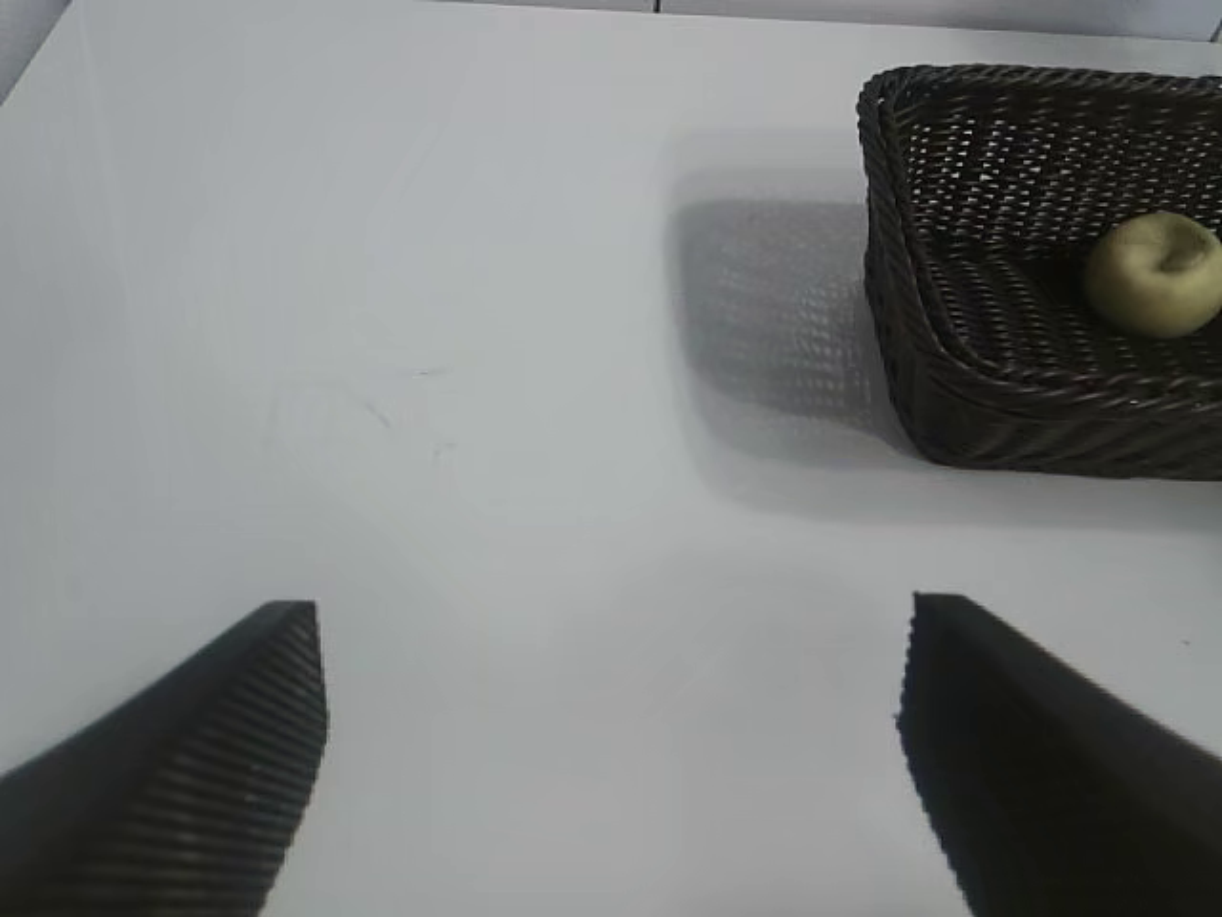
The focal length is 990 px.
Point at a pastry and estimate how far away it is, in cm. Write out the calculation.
Position in the image: (1154, 272)
Endpoints: (1152, 214), (1152, 337)
Size in the image = 337 - 214 = 123 px
Physical size ~ 5.9 cm
Distance = focal length * physical size / size in the image = 990 * 5.9 / 123 = 47.5 cm
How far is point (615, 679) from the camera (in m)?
0.349
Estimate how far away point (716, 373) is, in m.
0.444
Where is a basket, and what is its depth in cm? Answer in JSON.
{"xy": [955, 344], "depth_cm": 36.6}
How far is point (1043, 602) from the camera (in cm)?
37.9
